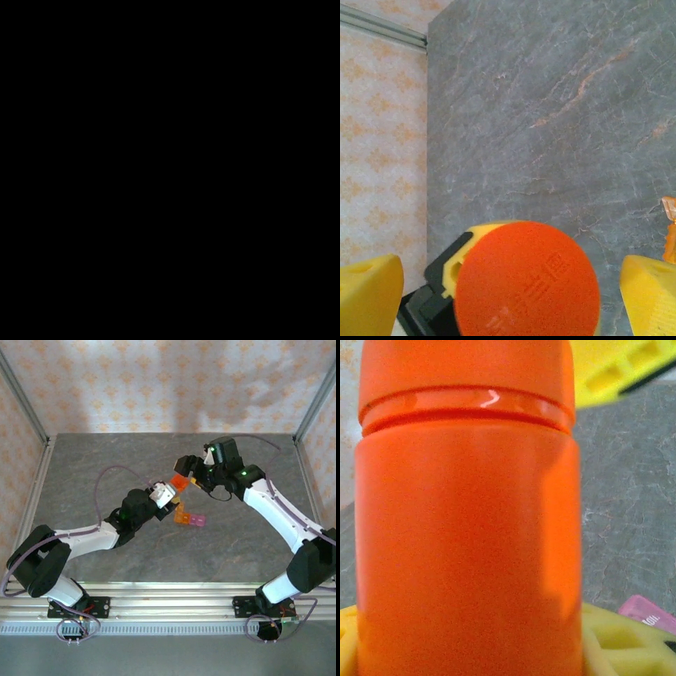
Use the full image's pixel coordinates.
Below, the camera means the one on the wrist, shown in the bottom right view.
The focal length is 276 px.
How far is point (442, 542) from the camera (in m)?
0.051
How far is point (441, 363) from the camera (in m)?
0.050
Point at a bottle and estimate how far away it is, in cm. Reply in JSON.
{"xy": [467, 515], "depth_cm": 5.0}
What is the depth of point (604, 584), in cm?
26.0
